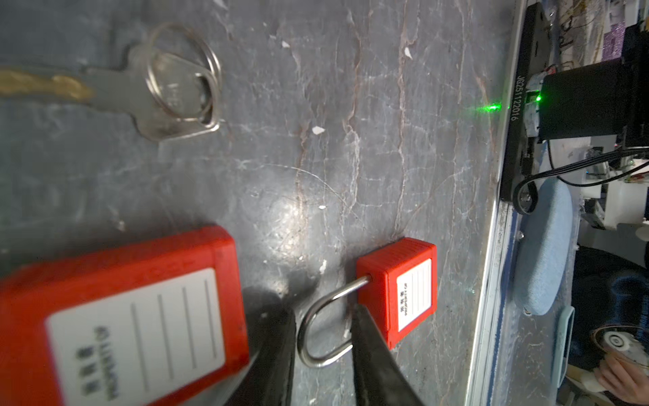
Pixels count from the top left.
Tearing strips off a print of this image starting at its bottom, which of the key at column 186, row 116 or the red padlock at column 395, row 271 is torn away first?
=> the red padlock
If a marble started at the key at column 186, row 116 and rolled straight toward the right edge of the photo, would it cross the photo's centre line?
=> yes
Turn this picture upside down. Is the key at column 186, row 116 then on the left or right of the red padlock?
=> right
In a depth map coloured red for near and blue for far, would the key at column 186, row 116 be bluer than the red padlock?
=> no
